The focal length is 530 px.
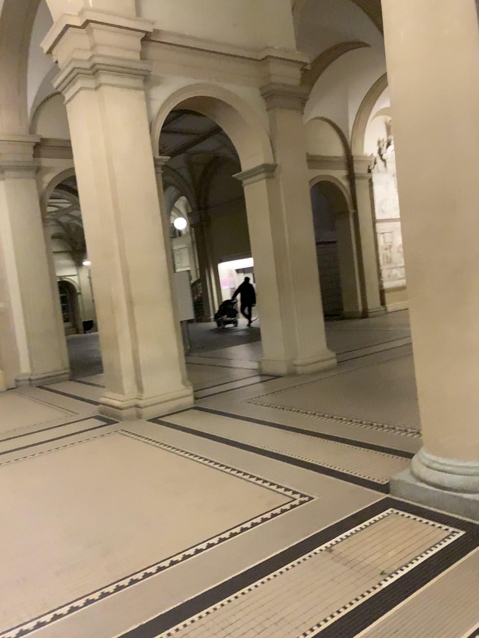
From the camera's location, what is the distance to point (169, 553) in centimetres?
297

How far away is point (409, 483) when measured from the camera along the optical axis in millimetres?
3291

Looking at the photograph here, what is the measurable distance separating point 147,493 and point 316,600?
1834 mm

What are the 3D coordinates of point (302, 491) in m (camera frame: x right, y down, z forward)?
(0.43, 1.21, 3.58)

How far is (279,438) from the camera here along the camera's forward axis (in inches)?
188

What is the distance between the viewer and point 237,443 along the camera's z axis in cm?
476

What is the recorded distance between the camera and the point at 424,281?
3.08 metres

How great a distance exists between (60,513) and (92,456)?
1228 millimetres

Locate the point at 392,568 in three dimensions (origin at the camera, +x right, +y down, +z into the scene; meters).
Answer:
(0.73, 1.22, 2.53)

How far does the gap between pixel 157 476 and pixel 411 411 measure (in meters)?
2.39

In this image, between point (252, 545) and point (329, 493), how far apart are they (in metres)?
0.77

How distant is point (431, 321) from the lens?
3.10 m

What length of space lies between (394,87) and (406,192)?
607 millimetres

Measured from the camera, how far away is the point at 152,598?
2.55 metres

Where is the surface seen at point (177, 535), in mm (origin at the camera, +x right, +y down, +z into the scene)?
(-365, 1334, 3166)

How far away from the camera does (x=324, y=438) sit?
4.63 metres

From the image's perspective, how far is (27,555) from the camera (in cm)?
312

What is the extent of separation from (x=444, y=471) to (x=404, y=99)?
2.18 meters
